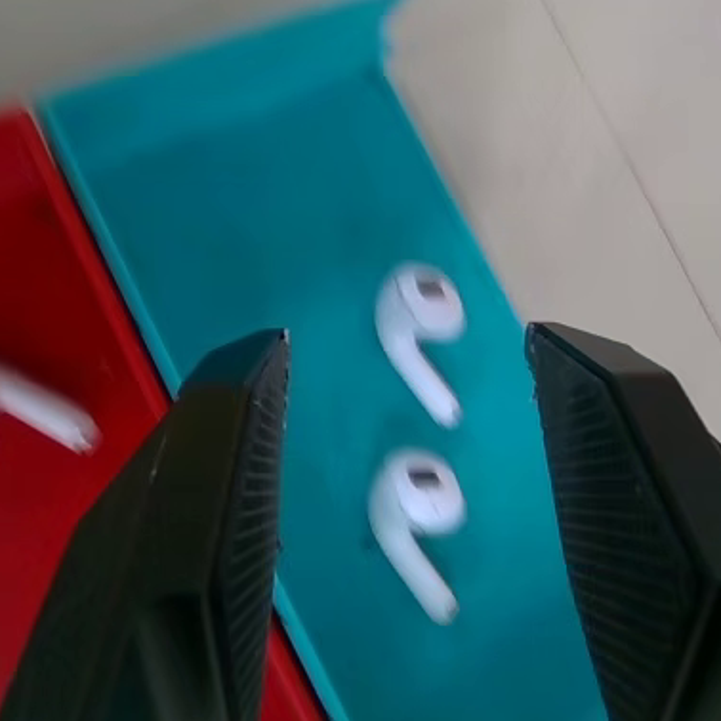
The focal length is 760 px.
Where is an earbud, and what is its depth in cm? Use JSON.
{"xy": [414, 494], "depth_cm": 18.0}
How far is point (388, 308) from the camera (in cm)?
19.3
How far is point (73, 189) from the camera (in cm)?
16.5
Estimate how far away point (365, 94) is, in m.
0.209
